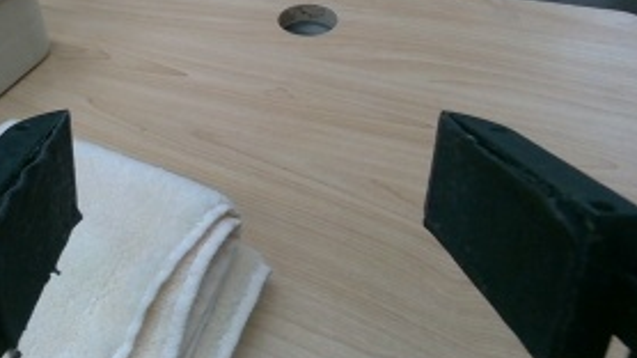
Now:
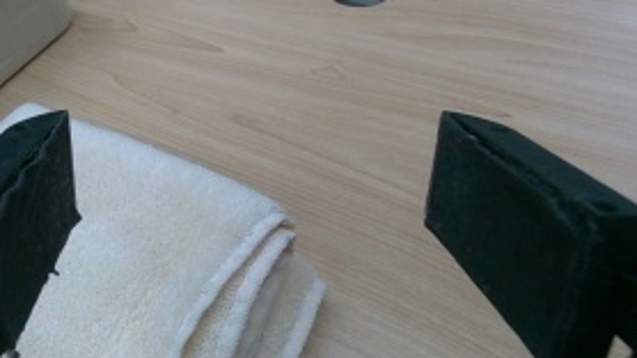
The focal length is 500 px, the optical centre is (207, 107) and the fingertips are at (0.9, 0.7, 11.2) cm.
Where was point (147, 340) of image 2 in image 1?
[115, 311]
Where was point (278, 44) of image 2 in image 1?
[235, 69]
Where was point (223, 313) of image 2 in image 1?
[178, 284]
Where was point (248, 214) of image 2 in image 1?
[200, 205]
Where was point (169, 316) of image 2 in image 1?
[133, 290]
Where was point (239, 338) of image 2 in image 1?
[192, 305]
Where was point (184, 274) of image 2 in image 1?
[146, 255]
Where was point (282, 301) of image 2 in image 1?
[231, 280]
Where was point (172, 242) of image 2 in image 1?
[137, 230]
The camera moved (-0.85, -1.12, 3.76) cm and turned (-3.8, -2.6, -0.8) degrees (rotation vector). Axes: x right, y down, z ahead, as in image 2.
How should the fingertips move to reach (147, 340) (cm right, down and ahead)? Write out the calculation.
Match in image 1: (115, 311)
Lens distortion: small
Without the rotation = (115, 311) rotated by (3.8, 2.6, 0.8) degrees = (138, 271)
Disparity in y = 271 - 340 = -69 px
Pixels from centre = 271 - 107 = 164 px
Depth = (focal length × move down - pixels from centre × move ahead) / disparity = (500 × (-1.12) - 164 × 3.76) / (-69) = (-560 - 616.64) / (-69) = -1176.64 / (-69) = 17.1 cm
Right of the camera = (x - centre x) × depth / focal length = (147 - 207) × 17.1 / 500 = -2.1 cm
Down from the camera = (y - centre y) × depth / focal length = (340 - 107) × 17.1 / 500 = 8.0 cm
Offset = (right, down, depth) - fingertips = (-2.1, 8.0, 17.1) - (0.9, 0.7, 11.2) = (-3.0, 7.3, 5.9) cm
Would closing now pinch that exact spot? no
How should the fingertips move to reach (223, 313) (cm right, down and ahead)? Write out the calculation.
Match in image 1: (178, 284)
Lens distortion: small
Without the rotation = (178, 284) rotated by (3.8, 2.6, 0.8) degrees = (199, 247)
Disparity in y = 247 - 313 = -66 px
Pixels from centre = 247 - 107 = 140 px
Depth = (focal length × move down - pixels from centre × move ahead) / disparity = (500 × (-1.12) - 140 × 3.76) / (-66) = (-560 - 526.4) / (-66) = -1086.4 / (-66) = 16.5 cm
Right of the camera = (x - centre x) × depth / focal length = (223 - 207) × 16.5 / 500 = 0.5 cm
Down from the camera = (y - centre y) × depth / focal length = (313 - 107) × 16.5 / 500 = 6.8 cm
Offset = (right, down, depth) - fingertips = (0.5, 6.8, 16.5) - (0.9, 0.7, 11.2) = (-0.4, 6.1, 5.3) cm
Would closing now pinch that exact spot? no
